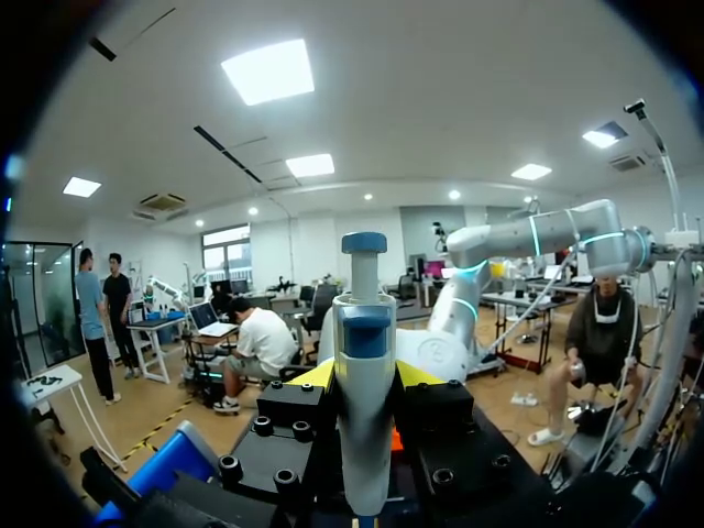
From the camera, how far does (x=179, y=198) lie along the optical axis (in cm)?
284.6

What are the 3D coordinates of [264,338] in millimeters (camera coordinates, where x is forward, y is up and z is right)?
(1586, -470, -735)

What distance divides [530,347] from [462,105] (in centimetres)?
297.2

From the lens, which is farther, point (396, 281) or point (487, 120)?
point (396, 281)

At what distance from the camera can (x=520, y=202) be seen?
5191 mm

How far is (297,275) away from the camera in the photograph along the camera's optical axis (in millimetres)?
5107

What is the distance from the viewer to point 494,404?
4.893 ft

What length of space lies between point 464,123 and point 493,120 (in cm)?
34.3

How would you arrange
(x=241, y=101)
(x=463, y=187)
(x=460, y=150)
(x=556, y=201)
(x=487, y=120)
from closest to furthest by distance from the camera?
(x=241, y=101) → (x=487, y=120) → (x=460, y=150) → (x=463, y=187) → (x=556, y=201)

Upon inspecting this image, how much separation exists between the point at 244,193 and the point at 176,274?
288.6 centimetres

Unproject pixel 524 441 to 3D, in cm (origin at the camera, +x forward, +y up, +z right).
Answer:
(95.5, -109.2, 105.3)

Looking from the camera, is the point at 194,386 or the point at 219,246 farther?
the point at 219,246

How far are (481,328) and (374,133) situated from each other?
3.343 metres

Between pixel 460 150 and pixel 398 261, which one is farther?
pixel 398 261

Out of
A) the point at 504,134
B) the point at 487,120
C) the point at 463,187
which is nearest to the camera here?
the point at 487,120

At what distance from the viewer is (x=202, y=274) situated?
2826mm

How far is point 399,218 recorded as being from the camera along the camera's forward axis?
534.7cm

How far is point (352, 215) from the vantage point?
529.2cm

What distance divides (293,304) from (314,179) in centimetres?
213.2

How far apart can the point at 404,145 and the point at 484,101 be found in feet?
4.113

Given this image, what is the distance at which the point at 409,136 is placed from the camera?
238.9cm

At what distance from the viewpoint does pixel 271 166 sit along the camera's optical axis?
2762mm

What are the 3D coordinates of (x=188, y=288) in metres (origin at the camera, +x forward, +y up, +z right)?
(2.375, -0.174, -2.232)
